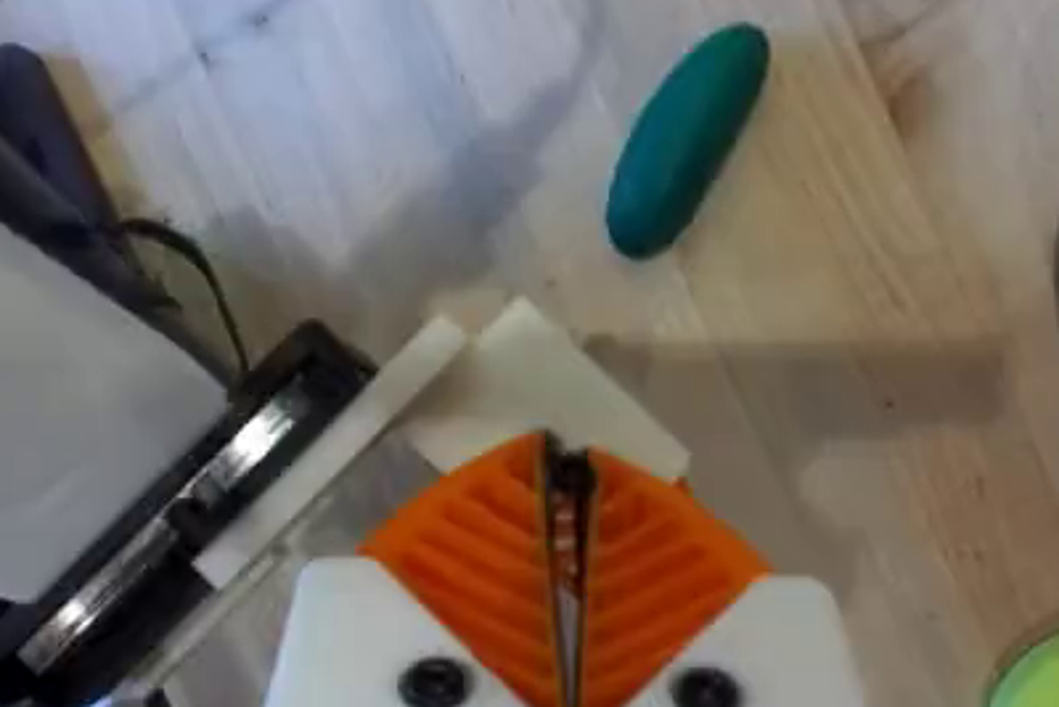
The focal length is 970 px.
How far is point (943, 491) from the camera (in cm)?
36.3
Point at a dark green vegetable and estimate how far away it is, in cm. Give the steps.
Location: (694, 115)
Endpoints: (621, 249), (744, 24)
Span in the image = √((744 - 621)² + (249 - 24)²) = 256 px
True span ≈ 8.8 cm
Depth = focal length × true span / span in the image = 970 × 8.8 / 256 = 33.3 cm
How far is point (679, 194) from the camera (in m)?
0.340
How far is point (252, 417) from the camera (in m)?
0.190
